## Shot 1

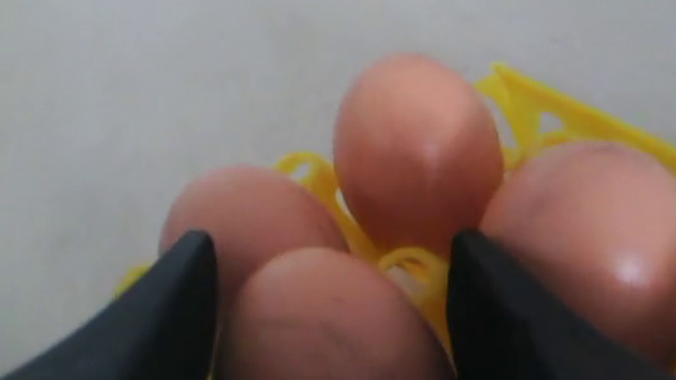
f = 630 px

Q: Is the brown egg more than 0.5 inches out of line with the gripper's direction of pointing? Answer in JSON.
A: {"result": true}
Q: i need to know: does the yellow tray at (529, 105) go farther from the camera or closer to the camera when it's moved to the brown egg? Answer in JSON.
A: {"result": "closer"}
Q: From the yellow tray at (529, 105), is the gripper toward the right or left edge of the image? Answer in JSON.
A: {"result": "left"}
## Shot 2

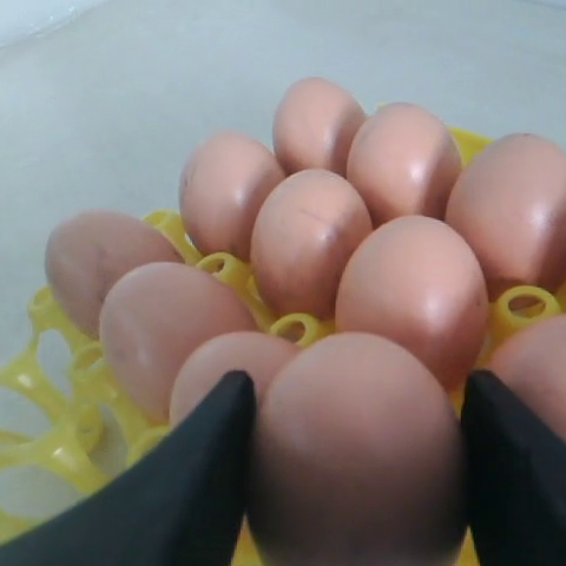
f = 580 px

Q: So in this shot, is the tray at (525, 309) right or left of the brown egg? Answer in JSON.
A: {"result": "right"}
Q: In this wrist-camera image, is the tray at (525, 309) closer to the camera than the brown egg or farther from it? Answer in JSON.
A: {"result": "farther"}
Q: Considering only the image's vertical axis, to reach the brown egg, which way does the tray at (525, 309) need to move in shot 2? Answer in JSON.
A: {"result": "down"}
